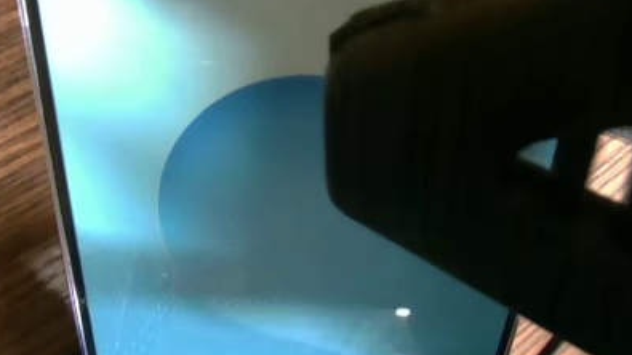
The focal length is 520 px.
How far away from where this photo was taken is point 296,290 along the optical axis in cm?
7.7

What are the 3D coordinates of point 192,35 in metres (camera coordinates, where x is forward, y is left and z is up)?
(0.061, 0.015, 0.017)

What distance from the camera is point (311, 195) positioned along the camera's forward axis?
0.072 meters

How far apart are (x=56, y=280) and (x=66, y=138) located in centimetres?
3.1

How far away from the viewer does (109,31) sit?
60 millimetres

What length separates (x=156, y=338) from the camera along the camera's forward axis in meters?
0.078

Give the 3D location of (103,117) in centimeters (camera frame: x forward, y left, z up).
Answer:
(6.4, 2.7, 0.8)

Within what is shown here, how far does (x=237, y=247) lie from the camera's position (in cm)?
7.3

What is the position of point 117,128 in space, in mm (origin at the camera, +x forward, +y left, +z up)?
(65, 25, 6)

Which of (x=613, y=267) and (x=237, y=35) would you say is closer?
(x=613, y=267)

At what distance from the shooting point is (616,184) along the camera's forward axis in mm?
178

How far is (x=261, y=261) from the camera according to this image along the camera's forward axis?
74 mm

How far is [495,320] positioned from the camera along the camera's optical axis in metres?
0.083

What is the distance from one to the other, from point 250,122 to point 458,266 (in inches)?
1.28

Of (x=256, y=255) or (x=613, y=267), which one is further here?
(x=256, y=255)

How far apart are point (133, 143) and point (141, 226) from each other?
12 mm

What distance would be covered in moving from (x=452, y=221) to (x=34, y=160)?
62mm

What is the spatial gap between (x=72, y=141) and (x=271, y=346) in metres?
0.042

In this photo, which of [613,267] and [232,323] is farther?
[232,323]

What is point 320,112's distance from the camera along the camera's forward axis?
0.222ft
